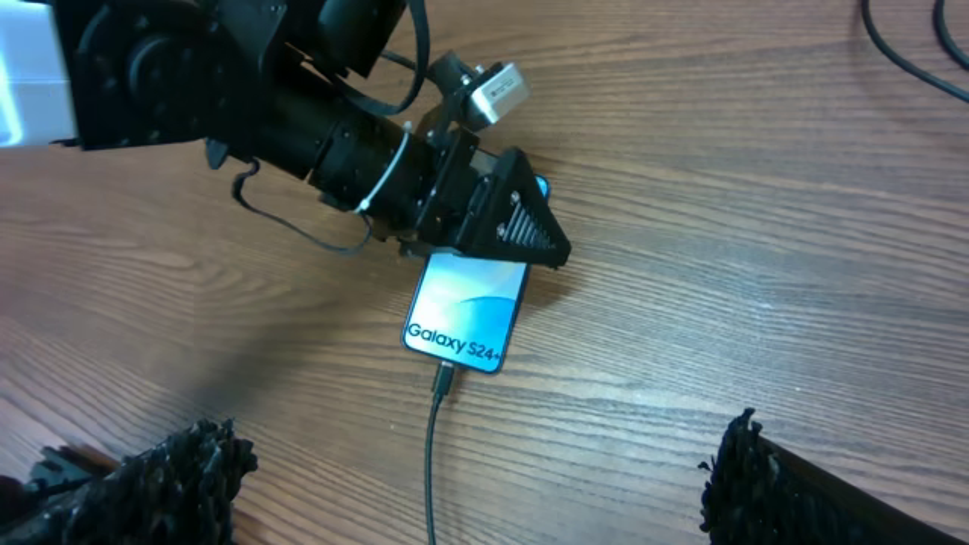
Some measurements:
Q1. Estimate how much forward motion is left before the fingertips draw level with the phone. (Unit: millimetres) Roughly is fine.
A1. 244 mm

